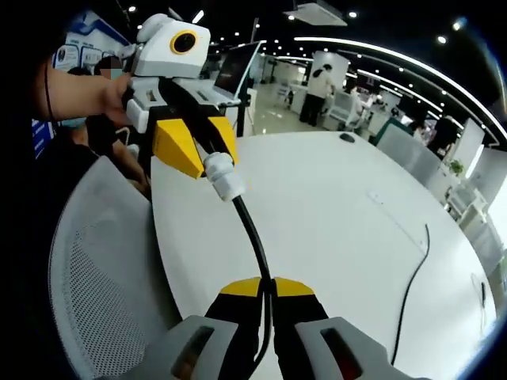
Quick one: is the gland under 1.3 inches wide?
yes
